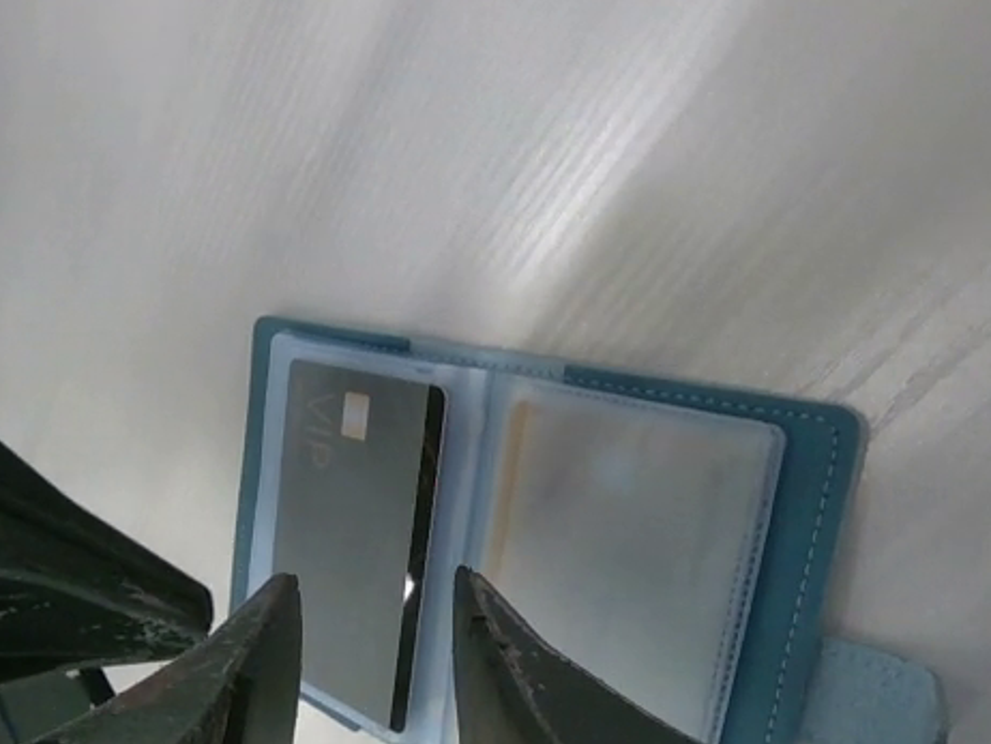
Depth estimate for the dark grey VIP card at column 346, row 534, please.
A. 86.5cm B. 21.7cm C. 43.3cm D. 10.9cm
B. 21.7cm
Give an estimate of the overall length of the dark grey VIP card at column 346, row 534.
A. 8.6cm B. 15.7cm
A. 8.6cm
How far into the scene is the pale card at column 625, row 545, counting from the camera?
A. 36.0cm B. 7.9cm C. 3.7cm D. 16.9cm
D. 16.9cm
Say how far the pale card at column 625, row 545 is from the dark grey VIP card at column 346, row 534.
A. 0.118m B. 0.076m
B. 0.076m
